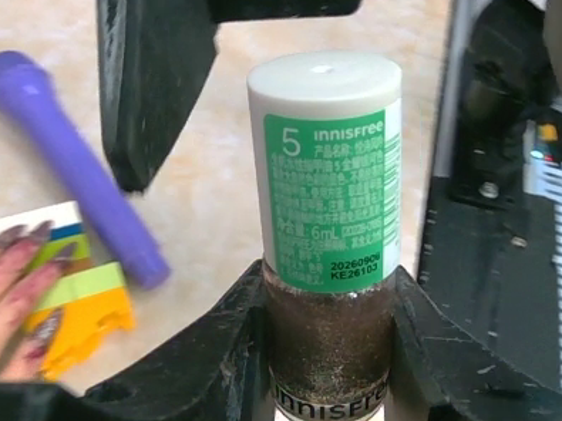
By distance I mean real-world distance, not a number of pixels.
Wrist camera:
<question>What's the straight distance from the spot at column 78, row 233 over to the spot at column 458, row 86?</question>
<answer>38.1 cm.</answer>
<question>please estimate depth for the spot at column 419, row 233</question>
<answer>50.8 cm.</answer>
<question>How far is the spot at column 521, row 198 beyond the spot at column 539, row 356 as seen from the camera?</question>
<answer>7.7 cm.</answer>
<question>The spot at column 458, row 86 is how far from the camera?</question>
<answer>59.9 cm.</answer>
